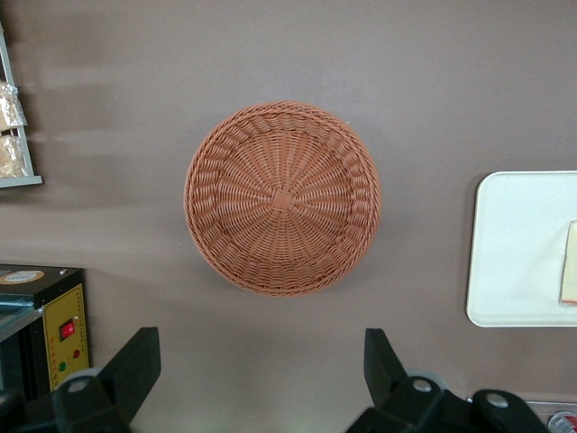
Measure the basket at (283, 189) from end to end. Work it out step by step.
Actual span ≈ 29.1 cm
Opposite edges: (184, 198), (380, 198)
Span in the image = 380 − 184 = 196 px
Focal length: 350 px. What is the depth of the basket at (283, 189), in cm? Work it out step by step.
Distance = focal length × actual span ÷ span in the image = 350 × 29.1 ÷ 196 = 52.0 cm
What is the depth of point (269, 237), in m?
0.576
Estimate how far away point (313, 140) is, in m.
0.541
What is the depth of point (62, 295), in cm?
54.3
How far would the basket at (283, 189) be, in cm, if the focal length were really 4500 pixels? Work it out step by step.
Distance = focal length × actual span ÷ span in the image = 4500 × 29.1 ÷ 196 = 668.1 cm
